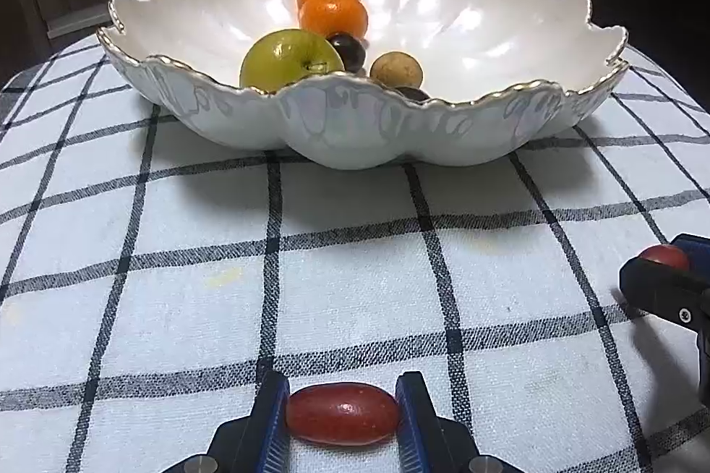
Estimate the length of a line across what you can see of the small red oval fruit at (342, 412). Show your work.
Real size ≈ 1.7 cm
Opposite edges: (342, 382), (342, 445)
Apparent size = 445 − 382 = 63 px
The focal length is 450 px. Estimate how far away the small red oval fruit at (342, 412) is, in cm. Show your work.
Depth = focal length × real size ÷ apparent size = 450 × 1.7 ÷ 63 = 12.1 cm
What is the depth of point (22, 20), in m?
0.524
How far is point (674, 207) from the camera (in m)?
0.183
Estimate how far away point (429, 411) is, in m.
0.096
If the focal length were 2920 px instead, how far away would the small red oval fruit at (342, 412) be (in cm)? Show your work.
Depth = focal length × real size ÷ apparent size = 2920 × 1.7 ÷ 63 = 78.8 cm
